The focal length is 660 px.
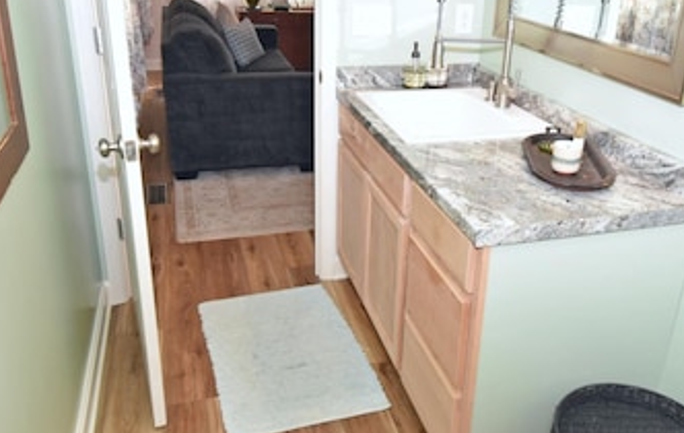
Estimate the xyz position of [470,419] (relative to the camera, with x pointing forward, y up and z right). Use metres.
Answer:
(1.63, -0.50, 0.32)

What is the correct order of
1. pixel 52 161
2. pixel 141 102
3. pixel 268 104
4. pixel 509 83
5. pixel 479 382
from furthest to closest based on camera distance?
pixel 141 102 > pixel 268 104 > pixel 509 83 > pixel 52 161 > pixel 479 382

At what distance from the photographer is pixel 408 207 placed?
1895 millimetres

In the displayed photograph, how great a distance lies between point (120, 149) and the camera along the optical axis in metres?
1.73

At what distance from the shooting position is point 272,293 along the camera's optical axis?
2.80m

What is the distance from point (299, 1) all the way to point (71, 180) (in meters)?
5.34

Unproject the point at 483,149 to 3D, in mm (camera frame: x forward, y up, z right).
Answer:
(1917, 196, 416)

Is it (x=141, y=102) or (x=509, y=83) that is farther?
(x=141, y=102)

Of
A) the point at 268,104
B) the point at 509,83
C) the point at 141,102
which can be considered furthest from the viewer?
the point at 141,102

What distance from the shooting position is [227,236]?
10.9ft

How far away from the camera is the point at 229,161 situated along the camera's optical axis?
398 cm

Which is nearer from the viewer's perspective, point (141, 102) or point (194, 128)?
point (194, 128)

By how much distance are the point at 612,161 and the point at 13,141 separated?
4.82 ft

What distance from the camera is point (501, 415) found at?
164 centimetres

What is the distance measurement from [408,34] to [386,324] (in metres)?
1.13

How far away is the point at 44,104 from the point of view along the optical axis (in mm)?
1830

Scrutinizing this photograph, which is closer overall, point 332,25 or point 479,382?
point 479,382

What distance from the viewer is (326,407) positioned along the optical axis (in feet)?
7.07

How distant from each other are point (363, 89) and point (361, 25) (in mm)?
239

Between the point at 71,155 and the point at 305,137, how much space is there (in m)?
1.89

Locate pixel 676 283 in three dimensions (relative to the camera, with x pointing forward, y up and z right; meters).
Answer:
(1.61, -0.17, 0.84)

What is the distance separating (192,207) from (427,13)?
1.74 metres

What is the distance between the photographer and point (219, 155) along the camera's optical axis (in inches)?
155
